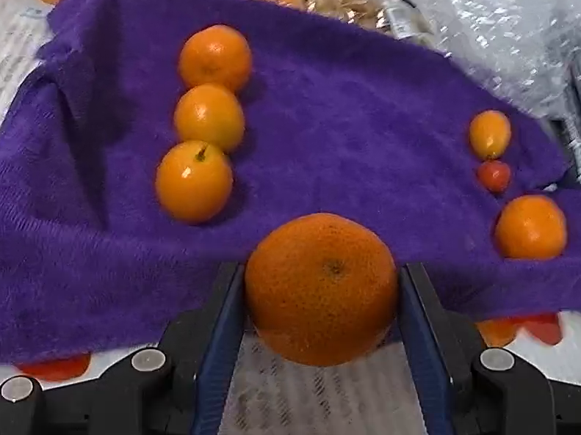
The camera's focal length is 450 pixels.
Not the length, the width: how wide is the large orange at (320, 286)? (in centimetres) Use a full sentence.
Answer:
Side to side, the width of the large orange at (320, 286) is about 3.8 cm.
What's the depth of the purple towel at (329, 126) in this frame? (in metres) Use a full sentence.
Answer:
Along the camera's viewing axis, the purple towel at (329, 126) is 0.274 m out.
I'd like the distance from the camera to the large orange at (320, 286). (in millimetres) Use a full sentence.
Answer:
The distance between the lens and the large orange at (320, 286) is 104 mm.
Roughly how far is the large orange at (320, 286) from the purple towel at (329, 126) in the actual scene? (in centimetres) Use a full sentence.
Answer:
As the crow flies, the large orange at (320, 286) to the purple towel at (329, 126) is 17.8 cm.
